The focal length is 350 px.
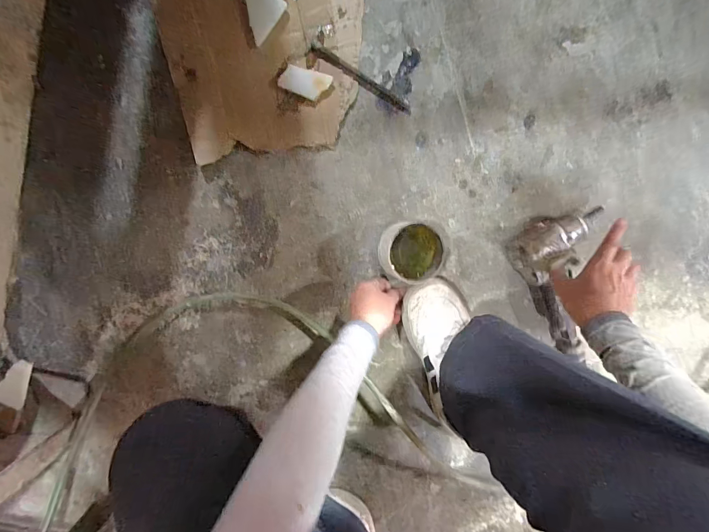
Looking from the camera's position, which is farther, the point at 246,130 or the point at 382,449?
the point at 382,449

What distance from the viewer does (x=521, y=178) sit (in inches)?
20.15

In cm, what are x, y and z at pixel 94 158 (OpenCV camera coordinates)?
(-35.6, -14.7, 47.8)

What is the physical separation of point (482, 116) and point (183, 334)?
539 millimetres

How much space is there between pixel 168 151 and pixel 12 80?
0.614ft

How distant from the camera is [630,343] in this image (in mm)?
349

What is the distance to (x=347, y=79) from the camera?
48.0cm

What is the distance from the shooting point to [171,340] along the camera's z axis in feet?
1.724

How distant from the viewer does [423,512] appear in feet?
1.906

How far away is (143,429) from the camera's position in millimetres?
372

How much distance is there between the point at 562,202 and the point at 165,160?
0.575 meters

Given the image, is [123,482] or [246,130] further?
[246,130]

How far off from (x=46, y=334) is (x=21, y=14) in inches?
16.50

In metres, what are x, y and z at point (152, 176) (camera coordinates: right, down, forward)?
(-0.286, -0.126, 0.495)

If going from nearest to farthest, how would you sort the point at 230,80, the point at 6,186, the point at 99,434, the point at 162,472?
the point at 6,186
the point at 162,472
the point at 230,80
the point at 99,434

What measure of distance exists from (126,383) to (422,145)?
565 millimetres

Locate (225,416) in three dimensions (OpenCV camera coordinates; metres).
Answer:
(-0.148, 0.173, 0.404)

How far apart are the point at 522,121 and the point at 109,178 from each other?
0.588 m

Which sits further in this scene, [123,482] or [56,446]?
[56,446]

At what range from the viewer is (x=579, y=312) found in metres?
0.399

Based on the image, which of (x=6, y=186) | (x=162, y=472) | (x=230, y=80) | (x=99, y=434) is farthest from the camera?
(x=99, y=434)

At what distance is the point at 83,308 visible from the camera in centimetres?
51.5

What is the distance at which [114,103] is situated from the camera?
474 mm
